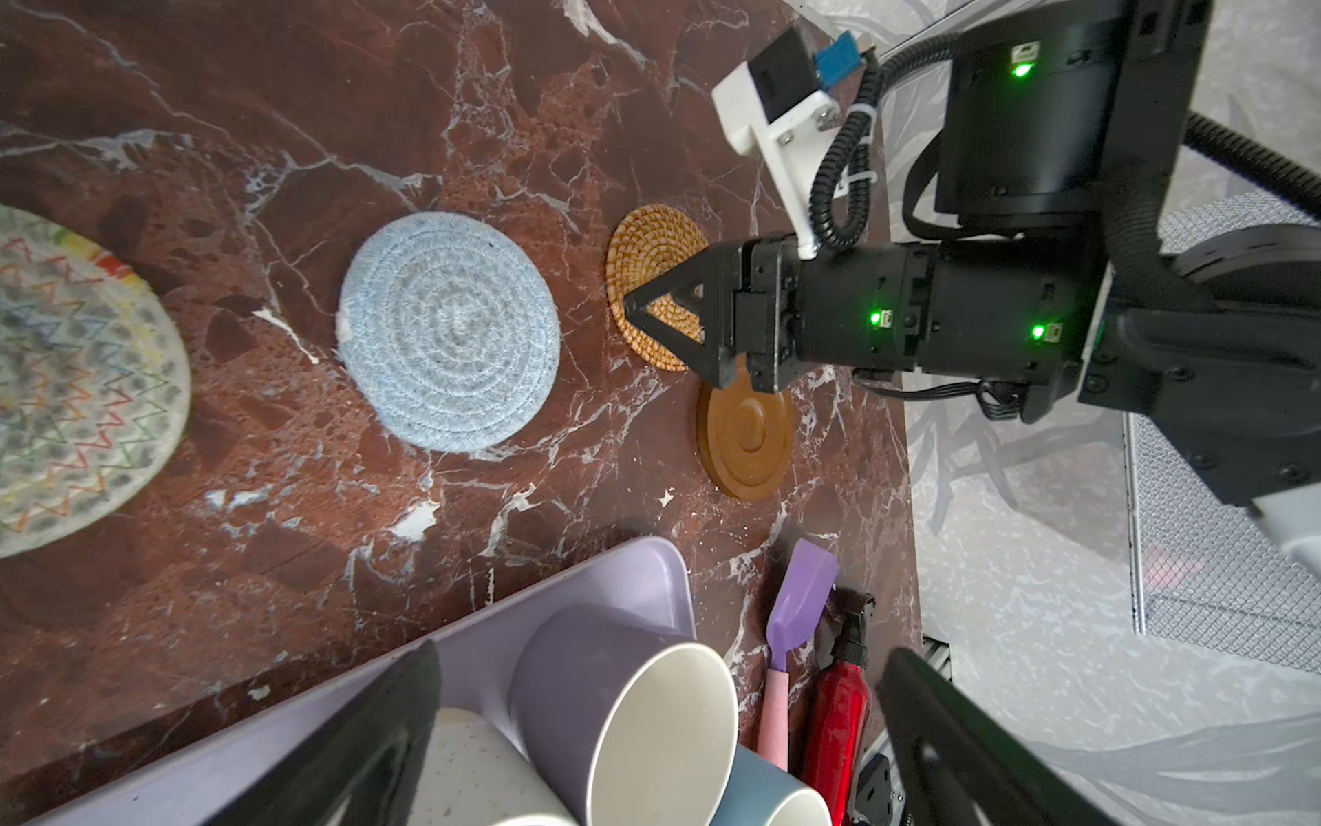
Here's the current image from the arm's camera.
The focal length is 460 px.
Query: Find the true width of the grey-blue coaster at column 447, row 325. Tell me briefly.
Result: Close to 10.3cm.
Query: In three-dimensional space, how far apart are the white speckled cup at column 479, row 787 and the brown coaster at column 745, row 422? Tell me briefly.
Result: My estimate is 27.4cm.
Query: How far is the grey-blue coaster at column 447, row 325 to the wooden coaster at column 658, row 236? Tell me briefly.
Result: That's roughly 15.4cm.
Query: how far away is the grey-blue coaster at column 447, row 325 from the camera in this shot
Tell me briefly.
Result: Roughly 22.4cm.
